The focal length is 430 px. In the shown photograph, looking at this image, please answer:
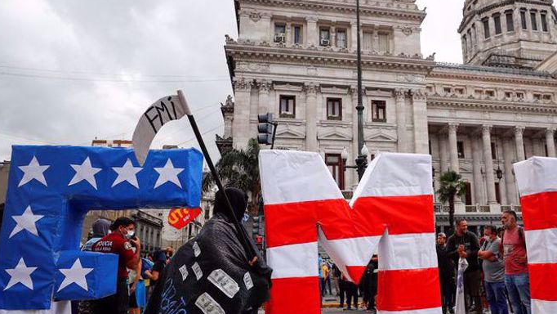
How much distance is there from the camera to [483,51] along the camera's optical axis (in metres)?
60.9

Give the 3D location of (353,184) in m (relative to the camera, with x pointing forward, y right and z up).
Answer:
(29.26, 5.21, -1.90)

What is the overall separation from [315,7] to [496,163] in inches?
856

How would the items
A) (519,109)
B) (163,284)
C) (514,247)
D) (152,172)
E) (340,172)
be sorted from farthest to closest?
(519,109)
(340,172)
(514,247)
(152,172)
(163,284)

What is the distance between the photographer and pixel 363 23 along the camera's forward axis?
3349cm

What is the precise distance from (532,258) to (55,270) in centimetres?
496

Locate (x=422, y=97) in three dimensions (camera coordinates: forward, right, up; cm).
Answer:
(3215, 1106, 453)

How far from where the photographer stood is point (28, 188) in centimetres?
400

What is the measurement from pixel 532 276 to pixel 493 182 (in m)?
35.0

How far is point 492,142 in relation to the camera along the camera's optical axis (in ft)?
128

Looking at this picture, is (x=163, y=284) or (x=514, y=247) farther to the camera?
(x=514, y=247)

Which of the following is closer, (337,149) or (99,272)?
(99,272)

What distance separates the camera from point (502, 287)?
766 centimetres

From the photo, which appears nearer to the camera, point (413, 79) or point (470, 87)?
point (413, 79)

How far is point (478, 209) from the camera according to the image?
110 feet

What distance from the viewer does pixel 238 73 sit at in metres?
30.9

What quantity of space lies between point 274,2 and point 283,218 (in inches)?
1234

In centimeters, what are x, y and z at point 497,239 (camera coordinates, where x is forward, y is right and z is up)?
(776, 416, -157)

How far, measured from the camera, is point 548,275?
4.50 meters

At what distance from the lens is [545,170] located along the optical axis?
466cm

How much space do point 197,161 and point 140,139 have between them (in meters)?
1.03

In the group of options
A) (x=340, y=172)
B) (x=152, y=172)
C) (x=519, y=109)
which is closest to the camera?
(x=152, y=172)

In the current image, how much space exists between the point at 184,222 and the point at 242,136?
16.3m
